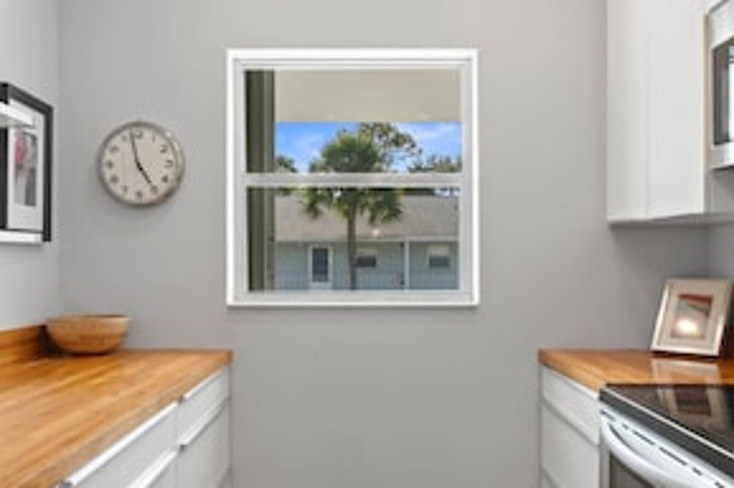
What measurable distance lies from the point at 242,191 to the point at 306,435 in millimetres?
952

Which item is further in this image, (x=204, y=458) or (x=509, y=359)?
(x=509, y=359)

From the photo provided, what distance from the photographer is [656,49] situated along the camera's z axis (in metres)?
2.71

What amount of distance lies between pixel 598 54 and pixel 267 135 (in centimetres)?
127

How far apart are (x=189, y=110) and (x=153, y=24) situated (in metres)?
0.35

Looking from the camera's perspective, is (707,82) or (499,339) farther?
(499,339)

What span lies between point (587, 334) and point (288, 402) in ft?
3.68

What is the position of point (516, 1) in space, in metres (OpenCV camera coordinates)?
(0.55, -0.89, 3.25)

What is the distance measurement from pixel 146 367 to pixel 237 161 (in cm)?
103

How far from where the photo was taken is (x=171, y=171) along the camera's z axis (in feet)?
10.6

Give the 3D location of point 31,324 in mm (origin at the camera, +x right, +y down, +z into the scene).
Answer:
(-1123, 269, 2952)

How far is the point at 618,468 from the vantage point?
2.13 m

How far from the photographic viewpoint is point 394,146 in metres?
3.43

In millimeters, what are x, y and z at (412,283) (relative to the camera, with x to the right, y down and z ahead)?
(174, 152, 3395)

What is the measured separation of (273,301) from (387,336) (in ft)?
1.44

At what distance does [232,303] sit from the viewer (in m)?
3.23

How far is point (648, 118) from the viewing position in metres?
2.77

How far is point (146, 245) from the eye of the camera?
3235 millimetres

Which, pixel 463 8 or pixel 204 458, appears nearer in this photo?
pixel 204 458

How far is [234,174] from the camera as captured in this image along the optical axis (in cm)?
339

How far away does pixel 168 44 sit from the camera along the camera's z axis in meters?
3.26
